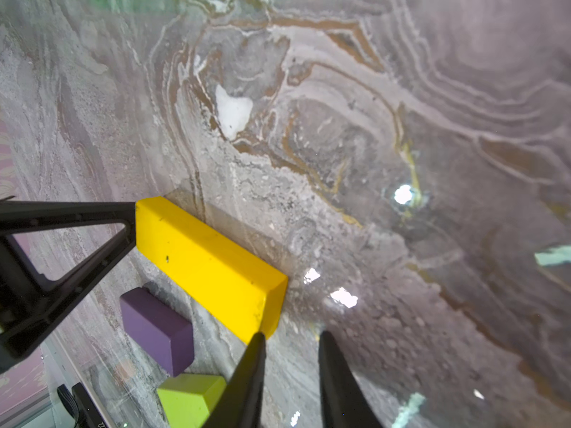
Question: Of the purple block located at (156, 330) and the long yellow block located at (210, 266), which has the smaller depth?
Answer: The long yellow block

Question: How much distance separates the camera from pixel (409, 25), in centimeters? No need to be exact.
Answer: 6 centimeters

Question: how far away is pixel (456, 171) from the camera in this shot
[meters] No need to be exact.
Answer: 0.06 meters

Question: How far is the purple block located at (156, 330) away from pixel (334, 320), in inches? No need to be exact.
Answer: 5 inches

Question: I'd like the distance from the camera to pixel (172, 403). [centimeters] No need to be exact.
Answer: 16 centimeters

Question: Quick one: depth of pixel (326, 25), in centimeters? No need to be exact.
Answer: 7 centimeters

